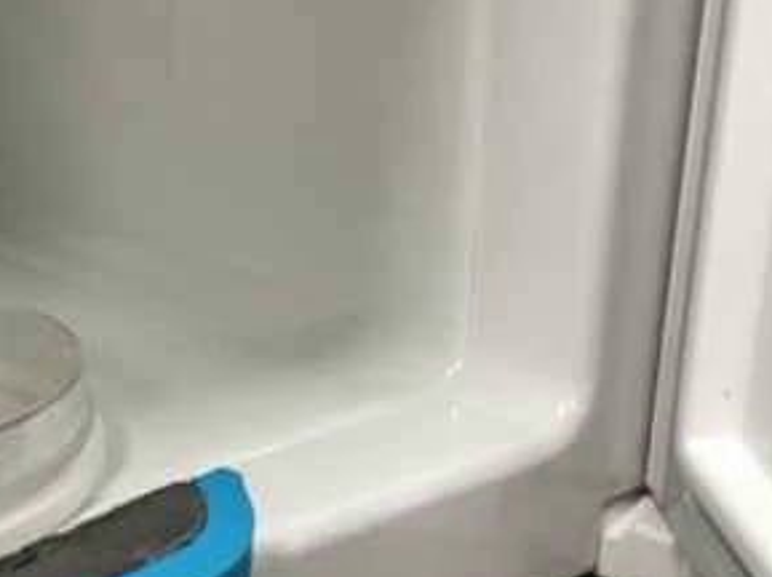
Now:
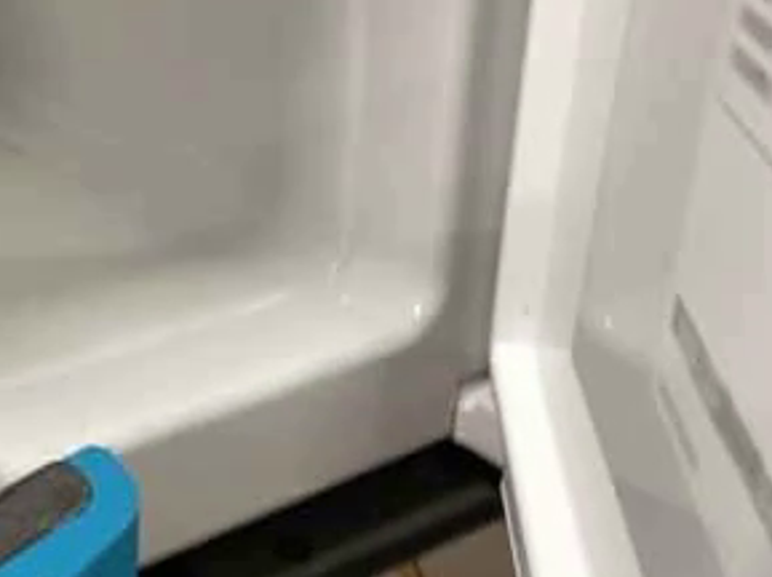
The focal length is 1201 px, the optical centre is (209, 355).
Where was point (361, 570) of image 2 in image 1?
out of view
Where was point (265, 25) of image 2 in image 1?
[354, 111]
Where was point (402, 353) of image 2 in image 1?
[541, 465]
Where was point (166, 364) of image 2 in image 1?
[265, 479]
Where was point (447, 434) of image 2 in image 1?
[591, 569]
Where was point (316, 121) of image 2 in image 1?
[419, 209]
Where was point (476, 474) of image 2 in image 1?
out of view
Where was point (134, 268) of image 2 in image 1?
[209, 383]
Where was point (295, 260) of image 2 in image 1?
[396, 369]
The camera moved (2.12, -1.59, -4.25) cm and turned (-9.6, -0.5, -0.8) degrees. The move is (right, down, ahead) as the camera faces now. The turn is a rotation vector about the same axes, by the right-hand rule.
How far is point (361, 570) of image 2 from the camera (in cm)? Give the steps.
In image 1: out of view, so can't triangulate
Depth by eye ~ 26.8 cm
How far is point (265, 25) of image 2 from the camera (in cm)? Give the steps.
In image 1: (354, 111)
Lens distortion: small
Corrected for the turn = (354, 111) rotated by (9.6, 0.5, 0.8) degrees = (377, -106)
Parallax in y = -106 - 25 = -131 px
Pixels from centre = -106 - 355 = -461 px
Depth = (focal length * move down - pixels from centre * move ahead) / parallax = (1201 * (-1.59) - (-461) * (-4.25)) / (-131) = (-1909.59 - 1959.25) / (-131) = -3868.84 / (-131) = 29.5 cm
